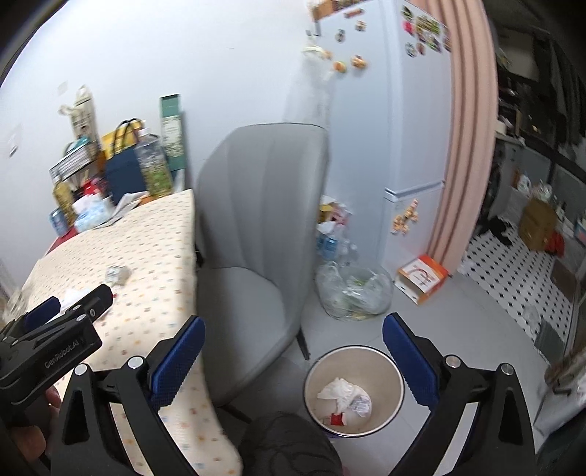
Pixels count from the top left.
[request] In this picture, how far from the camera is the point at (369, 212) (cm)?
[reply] The point at (369, 212) sits about 102 centimeters away.
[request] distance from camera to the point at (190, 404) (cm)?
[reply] That's 18 centimeters.
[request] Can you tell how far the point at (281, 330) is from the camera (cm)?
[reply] Maybe 57 centimeters.
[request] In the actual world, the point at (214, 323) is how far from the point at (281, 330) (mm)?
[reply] Around 193 millimeters.
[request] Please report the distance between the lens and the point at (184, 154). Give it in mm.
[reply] Approximately 929 millimeters.
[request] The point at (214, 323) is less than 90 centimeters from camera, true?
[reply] yep
